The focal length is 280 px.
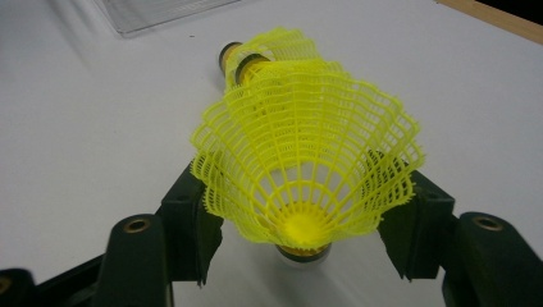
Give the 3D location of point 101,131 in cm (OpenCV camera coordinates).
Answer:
(-11.0, -1.5, 18.0)

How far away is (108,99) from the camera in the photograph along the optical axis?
199 millimetres

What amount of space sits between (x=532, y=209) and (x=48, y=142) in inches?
11.33

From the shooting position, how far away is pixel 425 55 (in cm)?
24.3

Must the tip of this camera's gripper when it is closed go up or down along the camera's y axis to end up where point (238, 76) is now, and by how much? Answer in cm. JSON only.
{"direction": "up", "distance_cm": 5.4}

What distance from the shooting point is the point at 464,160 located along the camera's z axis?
0.17 m

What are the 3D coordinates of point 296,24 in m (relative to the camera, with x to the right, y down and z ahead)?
(0.025, -0.124, 0.268)

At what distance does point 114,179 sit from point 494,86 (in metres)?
0.28

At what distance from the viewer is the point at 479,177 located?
0.17 metres

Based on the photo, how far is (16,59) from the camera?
8.81 inches

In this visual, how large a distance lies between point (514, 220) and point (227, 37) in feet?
0.80

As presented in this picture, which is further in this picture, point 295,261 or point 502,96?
point 502,96

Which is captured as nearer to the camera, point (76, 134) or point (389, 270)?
point (389, 270)

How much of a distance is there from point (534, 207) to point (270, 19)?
0.25 m

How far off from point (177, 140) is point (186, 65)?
79 mm

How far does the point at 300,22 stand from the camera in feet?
0.89

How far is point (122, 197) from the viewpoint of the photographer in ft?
0.50

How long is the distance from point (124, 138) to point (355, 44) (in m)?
0.20

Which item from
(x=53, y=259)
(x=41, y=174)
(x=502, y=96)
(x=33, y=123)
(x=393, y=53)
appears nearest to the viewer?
(x=53, y=259)

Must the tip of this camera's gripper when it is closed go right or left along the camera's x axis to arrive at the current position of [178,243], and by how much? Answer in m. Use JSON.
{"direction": "left", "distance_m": 0.032}

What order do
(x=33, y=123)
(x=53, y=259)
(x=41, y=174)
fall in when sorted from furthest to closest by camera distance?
(x=33, y=123) > (x=41, y=174) > (x=53, y=259)

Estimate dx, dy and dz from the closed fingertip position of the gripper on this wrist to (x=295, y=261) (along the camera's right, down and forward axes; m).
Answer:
(0.003, 0.045, 0.019)

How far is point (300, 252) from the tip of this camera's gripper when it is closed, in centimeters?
4.2

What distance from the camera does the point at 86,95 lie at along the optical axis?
20.1 centimetres

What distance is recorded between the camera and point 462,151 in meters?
0.18

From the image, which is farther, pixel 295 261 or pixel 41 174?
pixel 41 174

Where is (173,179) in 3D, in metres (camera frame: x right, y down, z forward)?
(-0.056, 0.015, 0.159)
